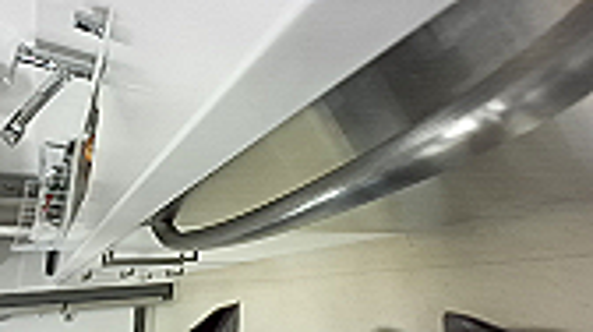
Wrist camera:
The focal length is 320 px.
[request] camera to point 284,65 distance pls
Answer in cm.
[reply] Point 284,65 sits 13.5 centimeters from the camera.
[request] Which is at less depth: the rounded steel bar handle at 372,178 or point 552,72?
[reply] Between the rounded steel bar handle at 372,178 and point 552,72, the one more in the foreground is point 552,72.
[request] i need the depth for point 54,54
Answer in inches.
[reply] Relative to the camera, point 54,54 sits at a depth of 33.8 inches.
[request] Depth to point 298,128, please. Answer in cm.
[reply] The z-distance from the camera to point 298,128 is 19.1 centimeters.
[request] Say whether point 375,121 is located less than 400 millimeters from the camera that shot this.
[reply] yes
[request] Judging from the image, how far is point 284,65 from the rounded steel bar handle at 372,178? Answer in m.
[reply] Point 284,65 and the rounded steel bar handle at 372,178 sit about 0.079 meters from each other.
